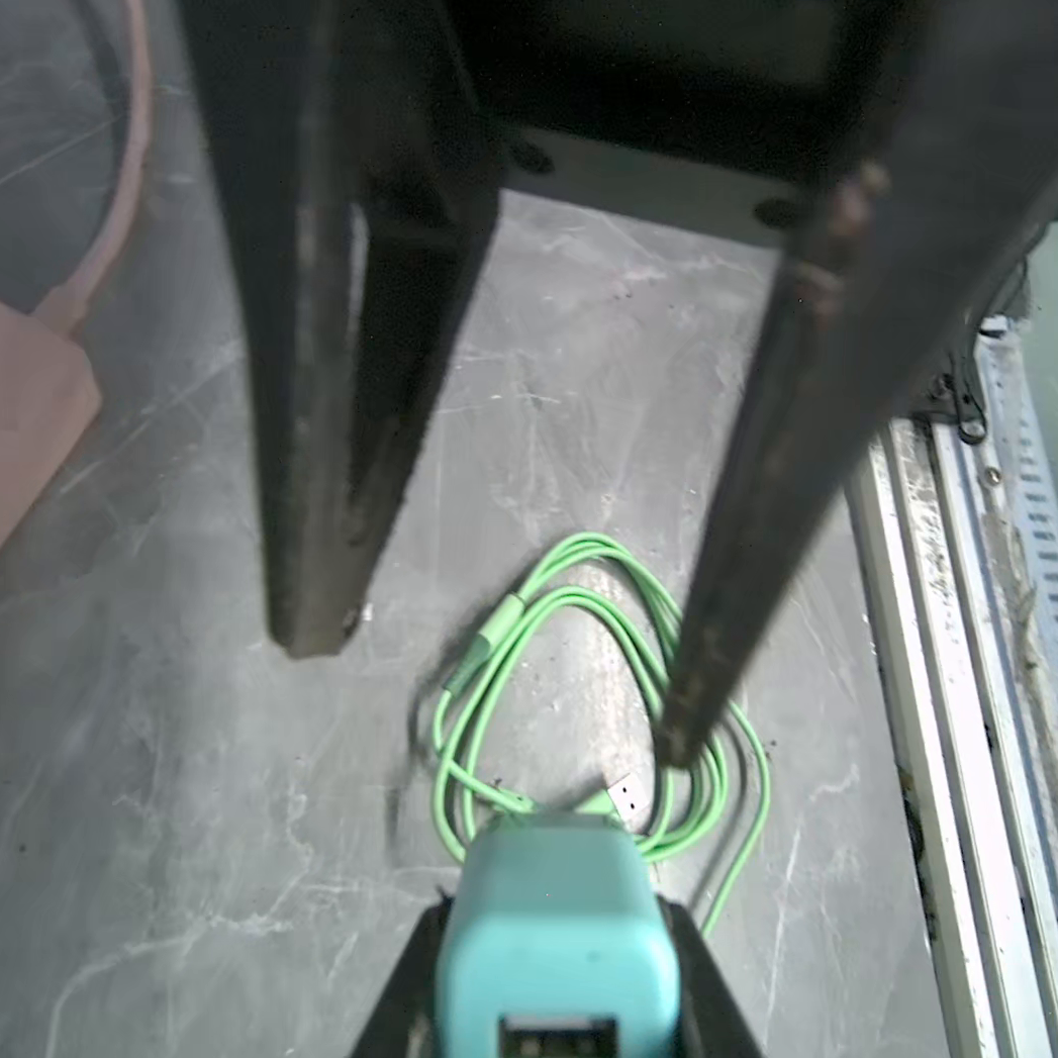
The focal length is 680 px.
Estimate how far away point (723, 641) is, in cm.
6.6
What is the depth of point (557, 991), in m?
0.070
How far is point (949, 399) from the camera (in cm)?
35.7
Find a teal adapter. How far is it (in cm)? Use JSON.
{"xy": [557, 998], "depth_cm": 7.0}
